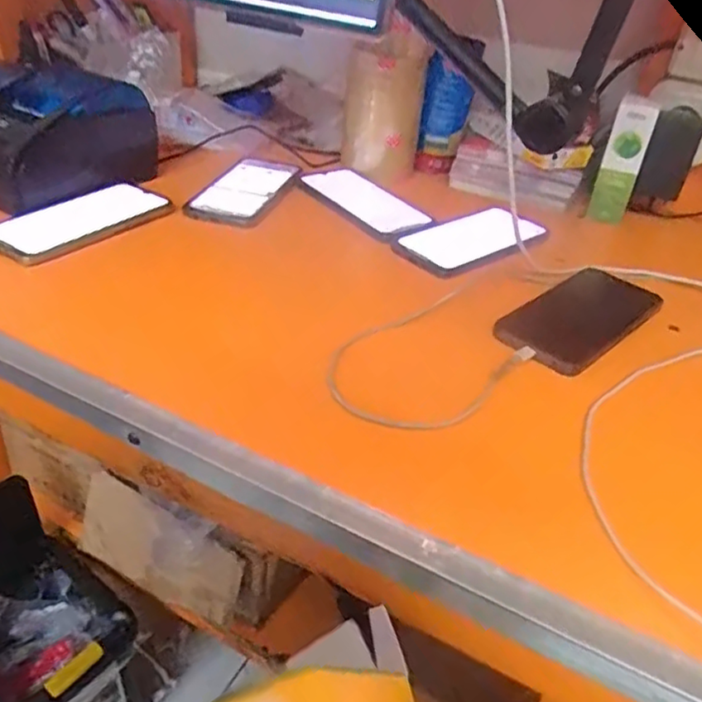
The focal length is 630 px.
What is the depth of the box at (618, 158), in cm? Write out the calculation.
Edges: (643, 97), (602, 221)
Real span across the view ~ 14.9 cm
Span in the image = sqrt((643 - 602)**2 + (221 - 97)**2) = 131 px
Distance = focal length * real span / span in the image = 630 * 14.9 / 131 = 71.7 cm
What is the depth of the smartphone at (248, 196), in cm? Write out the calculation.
Edges: (185, 211), (298, 168)
Real span across the view ~ 13.7 cm
Span in the image = sqrt((298 - 185)**2 + (211 - 168)**2) = 121 px
Distance = focal length * real span / span in the image = 630 * 13.7 / 121 = 71.3 cm
